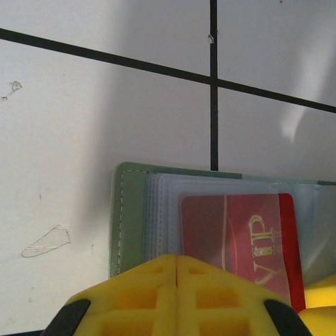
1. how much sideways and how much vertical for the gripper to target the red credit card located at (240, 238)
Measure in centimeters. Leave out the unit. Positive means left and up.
(-2.7, 0.0)
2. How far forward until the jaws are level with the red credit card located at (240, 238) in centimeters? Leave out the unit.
1.6
